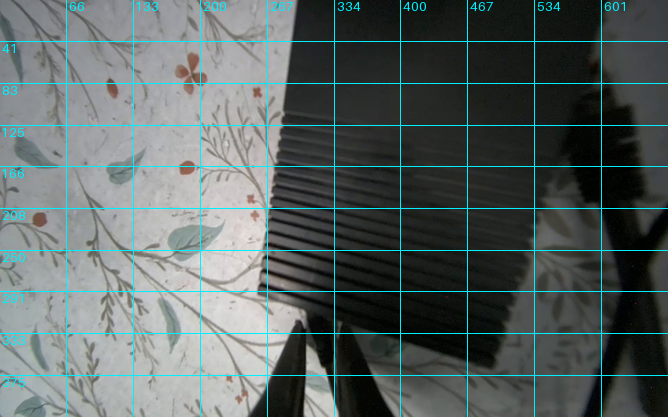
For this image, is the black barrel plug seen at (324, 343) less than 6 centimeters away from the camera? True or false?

False.

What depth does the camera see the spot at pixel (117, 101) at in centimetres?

About 10.6 centimeters.

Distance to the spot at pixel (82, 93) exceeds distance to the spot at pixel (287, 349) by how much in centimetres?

About 3.3 centimeters.

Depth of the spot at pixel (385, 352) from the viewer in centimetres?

About 9.3 centimeters.

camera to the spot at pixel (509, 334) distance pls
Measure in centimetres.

About 8.1 centimeters.

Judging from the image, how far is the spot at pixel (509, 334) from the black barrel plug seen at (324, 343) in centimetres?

About 6.6 centimeters.

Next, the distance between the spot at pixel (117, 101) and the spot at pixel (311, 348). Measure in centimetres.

About 13.4 centimeters.

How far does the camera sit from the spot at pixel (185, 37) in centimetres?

About 9.4 centimeters.

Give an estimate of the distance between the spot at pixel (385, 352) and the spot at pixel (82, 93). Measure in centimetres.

About 17.3 centimeters.

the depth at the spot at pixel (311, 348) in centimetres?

About 10.0 centimeters.

